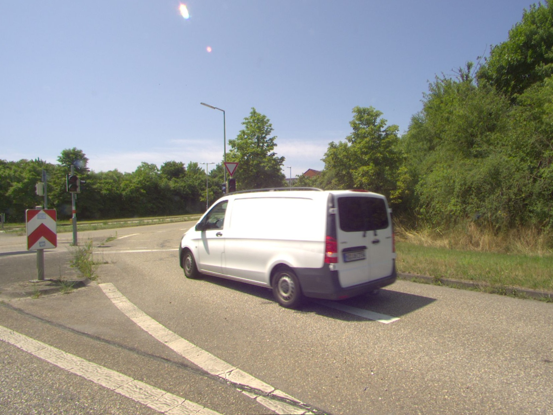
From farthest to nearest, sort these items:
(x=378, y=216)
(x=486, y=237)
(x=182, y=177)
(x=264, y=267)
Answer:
(x=182, y=177), (x=486, y=237), (x=264, y=267), (x=378, y=216)

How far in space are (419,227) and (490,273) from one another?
8.80 meters

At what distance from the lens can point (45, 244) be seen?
23.1 ft

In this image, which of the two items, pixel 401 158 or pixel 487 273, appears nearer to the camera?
pixel 487 273

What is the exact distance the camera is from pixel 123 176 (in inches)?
2534

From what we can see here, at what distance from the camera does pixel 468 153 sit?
624 inches

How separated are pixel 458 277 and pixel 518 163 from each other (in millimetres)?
8332

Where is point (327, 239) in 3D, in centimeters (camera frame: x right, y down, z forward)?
(72, 43, 472)

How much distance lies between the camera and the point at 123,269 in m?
9.07

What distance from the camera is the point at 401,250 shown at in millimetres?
5483

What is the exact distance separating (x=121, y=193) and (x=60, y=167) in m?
11.1

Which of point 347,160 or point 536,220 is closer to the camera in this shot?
point 536,220

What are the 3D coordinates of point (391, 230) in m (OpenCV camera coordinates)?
(1.80, 0.35, 5.25)

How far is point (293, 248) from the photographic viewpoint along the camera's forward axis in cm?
516

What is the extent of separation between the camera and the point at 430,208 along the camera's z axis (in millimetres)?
16242

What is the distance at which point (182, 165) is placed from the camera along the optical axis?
77.8 metres

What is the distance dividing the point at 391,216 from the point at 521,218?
9.80 metres

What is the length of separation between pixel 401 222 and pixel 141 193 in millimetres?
64790

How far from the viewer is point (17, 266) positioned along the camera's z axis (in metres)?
8.98

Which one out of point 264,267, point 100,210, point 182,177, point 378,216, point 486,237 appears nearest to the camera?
point 378,216

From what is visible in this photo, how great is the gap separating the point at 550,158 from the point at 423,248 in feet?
17.8

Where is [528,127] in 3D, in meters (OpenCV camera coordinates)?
(10.32, -3.13, 13.52)
